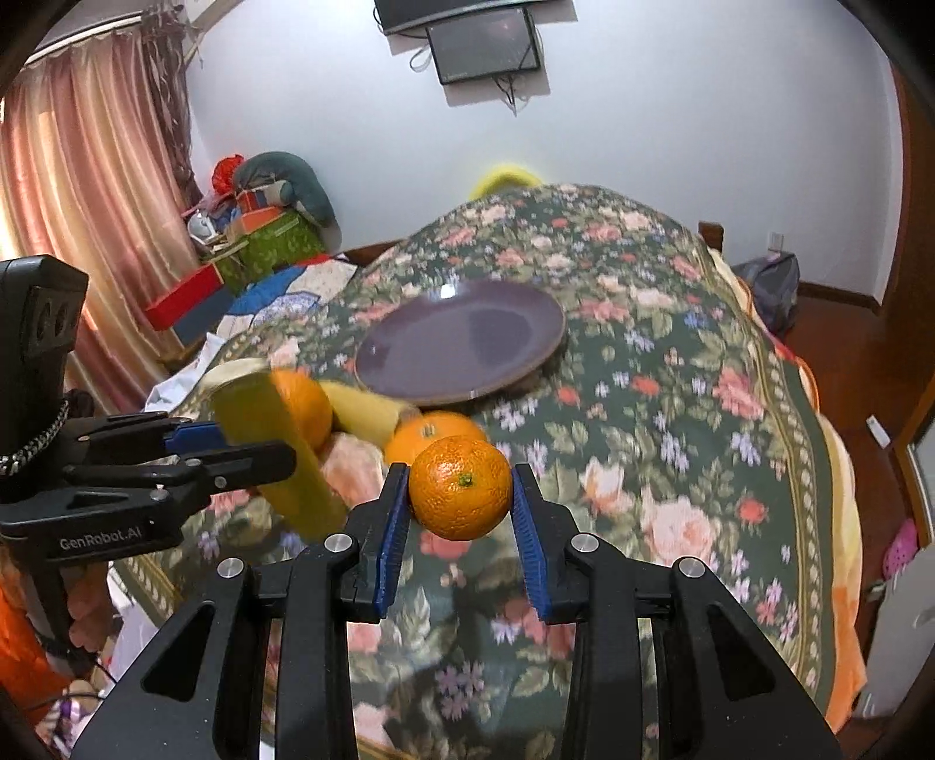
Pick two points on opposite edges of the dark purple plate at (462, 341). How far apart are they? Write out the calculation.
Real span ≈ 19.3 cm
Opposite edges: (357, 375), (561, 307)
Span in pixels = √((561 - 357)² + (375 - 307)²) = 215 px
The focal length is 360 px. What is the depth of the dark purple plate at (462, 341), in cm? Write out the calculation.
Depth = focal length × real span / span in pixels = 360 × 19.3 / 215 = 32.3 cm
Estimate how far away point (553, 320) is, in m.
0.302
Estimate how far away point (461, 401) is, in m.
0.273
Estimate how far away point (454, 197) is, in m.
1.435
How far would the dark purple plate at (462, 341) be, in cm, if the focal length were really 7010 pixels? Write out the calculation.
Depth = focal length × real span / span in pixels = 7010 × 19.3 / 215 = 629.3 cm
